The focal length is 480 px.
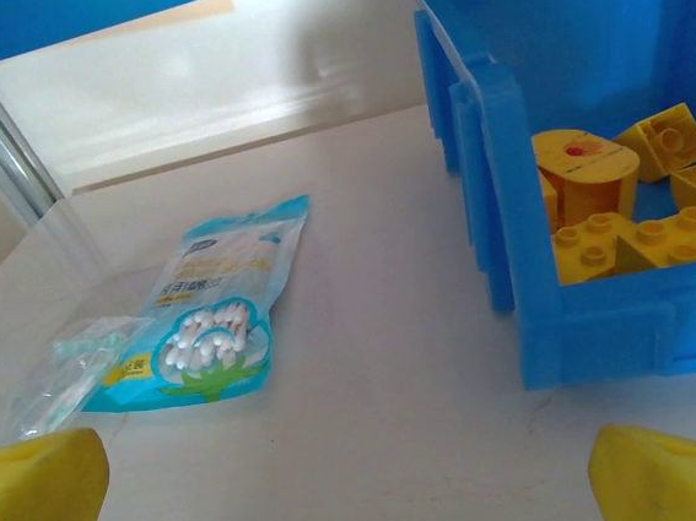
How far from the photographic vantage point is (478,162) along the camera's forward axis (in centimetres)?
17.1

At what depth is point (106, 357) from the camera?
0.233 meters

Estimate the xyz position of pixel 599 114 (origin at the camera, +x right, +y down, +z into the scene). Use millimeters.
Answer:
(165, -96, 321)

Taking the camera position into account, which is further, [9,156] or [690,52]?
[9,156]

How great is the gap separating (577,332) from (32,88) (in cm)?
51.3

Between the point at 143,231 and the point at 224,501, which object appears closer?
the point at 224,501

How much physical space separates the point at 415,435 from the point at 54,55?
464 millimetres

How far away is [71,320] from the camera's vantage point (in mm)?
301

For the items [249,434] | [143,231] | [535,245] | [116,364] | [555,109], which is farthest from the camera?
[143,231]

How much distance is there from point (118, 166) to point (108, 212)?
0.098 metres

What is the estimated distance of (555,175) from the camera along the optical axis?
0.236 meters

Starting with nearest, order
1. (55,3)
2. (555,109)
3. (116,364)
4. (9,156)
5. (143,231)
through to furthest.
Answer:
(116,364), (555,109), (143,231), (55,3), (9,156)

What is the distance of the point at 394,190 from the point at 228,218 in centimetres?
12.1

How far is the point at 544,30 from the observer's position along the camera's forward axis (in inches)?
11.58

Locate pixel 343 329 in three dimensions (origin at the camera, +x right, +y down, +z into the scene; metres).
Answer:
(-0.002, 0.034, 0.237)

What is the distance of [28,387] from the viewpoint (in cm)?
24.6

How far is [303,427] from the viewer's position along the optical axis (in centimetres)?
19.6

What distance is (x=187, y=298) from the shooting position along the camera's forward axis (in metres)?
0.263

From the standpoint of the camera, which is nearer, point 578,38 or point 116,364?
point 116,364

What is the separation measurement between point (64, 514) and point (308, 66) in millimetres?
437

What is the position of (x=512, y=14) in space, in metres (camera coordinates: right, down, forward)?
(0.097, -0.146, 0.288)

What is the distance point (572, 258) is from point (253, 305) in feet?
0.497

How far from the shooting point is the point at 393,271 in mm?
263
